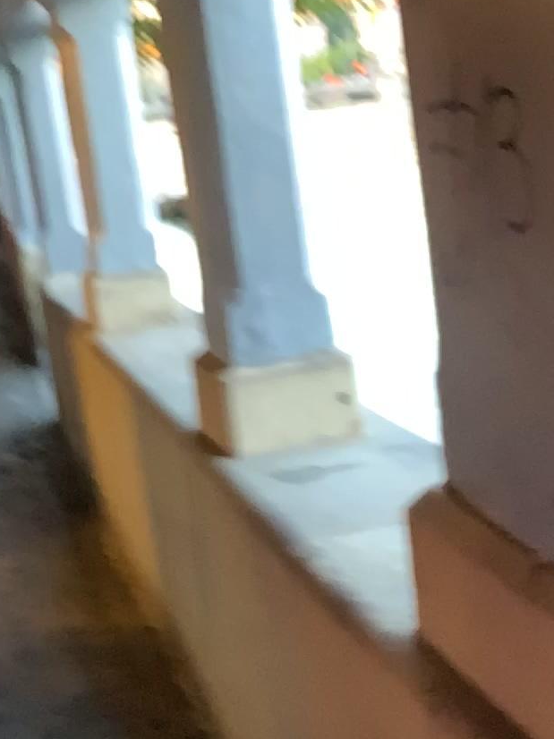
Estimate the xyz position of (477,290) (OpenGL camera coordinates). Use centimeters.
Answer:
(21, 8, -153)

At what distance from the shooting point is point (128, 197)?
4576 mm

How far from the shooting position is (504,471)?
5.04ft

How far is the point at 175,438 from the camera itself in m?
3.26

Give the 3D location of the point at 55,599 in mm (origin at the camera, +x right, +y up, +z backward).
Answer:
(-666, -692, -4276)

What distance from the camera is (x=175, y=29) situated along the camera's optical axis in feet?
8.99

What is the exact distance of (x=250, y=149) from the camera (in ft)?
9.24

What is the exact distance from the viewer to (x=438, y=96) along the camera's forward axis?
5.06 ft

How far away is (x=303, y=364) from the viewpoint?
288 centimetres

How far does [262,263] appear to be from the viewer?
2867 mm

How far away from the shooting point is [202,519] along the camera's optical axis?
300cm
